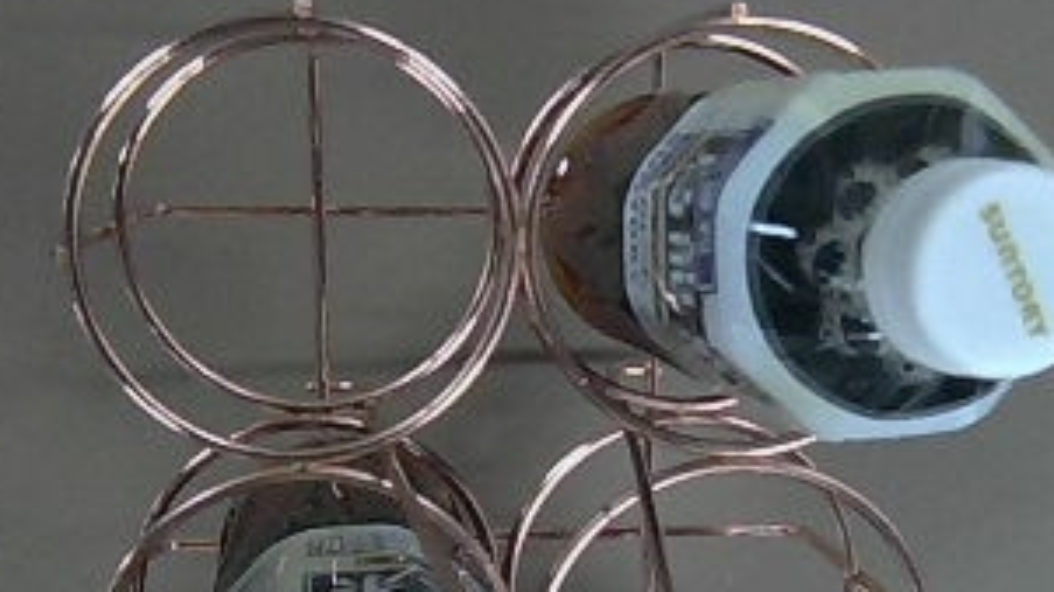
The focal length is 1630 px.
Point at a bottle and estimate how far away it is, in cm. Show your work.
Pixel: (863, 250)
Opposite edges: (814, 75), (840, 438)
Size in pixels = sqrt((840 - 814)^2 + (438 - 75)^2) = 364 px
Real size: about 6.5 cm
Depth = focal length * real size / size in pixels = 1630 * 6.5 / 364 = 29.1 cm
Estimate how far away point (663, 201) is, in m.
0.325
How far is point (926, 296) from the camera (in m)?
0.254
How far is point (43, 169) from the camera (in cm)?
48.3
